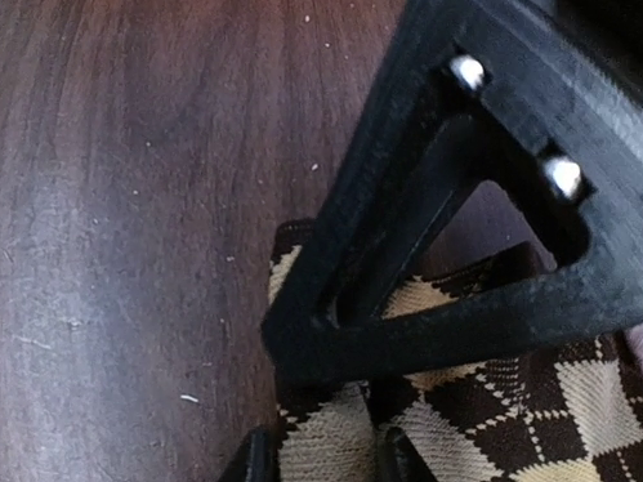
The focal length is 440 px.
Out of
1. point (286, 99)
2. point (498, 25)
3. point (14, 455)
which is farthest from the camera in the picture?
point (286, 99)

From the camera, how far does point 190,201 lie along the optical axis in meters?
0.117

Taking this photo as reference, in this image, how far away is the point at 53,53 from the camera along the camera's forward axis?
4.73 inches

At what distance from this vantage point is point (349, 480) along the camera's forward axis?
91 millimetres

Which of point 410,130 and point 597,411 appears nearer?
point 410,130

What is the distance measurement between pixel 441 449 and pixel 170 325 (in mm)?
76

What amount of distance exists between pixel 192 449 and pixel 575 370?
116mm

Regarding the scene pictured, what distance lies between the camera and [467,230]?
0.141m

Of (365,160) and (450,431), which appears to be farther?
(450,431)

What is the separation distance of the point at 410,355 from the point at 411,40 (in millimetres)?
55

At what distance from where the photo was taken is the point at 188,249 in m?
0.112

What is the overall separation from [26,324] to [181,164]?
62 millimetres

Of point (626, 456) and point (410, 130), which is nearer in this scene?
point (410, 130)

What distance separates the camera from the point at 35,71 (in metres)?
0.116

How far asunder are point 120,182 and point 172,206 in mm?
17

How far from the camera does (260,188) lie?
0.125 metres

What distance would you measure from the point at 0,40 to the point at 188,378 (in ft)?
0.441

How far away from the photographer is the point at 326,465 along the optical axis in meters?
0.090

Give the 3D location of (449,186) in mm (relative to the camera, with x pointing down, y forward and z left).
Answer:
(-12, 91, -28)

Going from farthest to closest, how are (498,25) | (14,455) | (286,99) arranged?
(286,99) > (14,455) > (498,25)

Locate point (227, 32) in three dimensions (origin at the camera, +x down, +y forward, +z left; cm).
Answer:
(-7.5, 14.4, 3.4)

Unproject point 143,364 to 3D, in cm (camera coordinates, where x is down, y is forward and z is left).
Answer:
(3.0, 9.8, 4.3)

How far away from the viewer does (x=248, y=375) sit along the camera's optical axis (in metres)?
0.105
